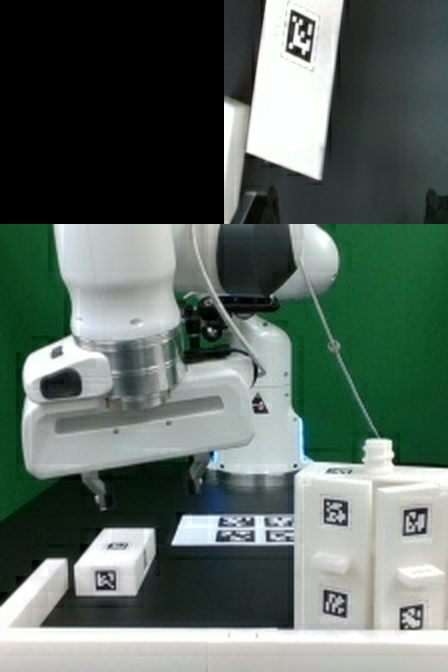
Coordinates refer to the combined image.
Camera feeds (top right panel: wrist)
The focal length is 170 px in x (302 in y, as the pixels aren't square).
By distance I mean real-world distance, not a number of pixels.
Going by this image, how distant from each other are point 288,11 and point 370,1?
0.272 ft

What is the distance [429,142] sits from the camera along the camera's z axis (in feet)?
0.594

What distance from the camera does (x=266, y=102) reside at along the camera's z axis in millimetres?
137

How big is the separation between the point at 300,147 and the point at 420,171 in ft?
0.412

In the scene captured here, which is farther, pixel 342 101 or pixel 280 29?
pixel 342 101

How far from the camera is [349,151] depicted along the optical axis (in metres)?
0.175

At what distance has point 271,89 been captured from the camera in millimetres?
138

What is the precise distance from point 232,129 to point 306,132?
0.056 meters

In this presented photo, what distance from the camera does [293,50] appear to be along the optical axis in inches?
5.47

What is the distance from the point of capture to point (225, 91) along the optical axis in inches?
6.51

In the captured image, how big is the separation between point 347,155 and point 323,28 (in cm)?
7.5

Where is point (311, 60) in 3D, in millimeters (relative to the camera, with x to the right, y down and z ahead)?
(-20, -23, 140)

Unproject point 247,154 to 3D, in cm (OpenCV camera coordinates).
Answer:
(-8.3, 2.3, 16.9)

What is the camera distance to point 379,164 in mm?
178

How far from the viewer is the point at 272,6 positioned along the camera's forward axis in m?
0.138

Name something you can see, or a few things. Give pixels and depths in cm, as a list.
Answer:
- block (294,101): 13.9 cm

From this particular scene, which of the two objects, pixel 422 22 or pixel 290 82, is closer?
pixel 290 82
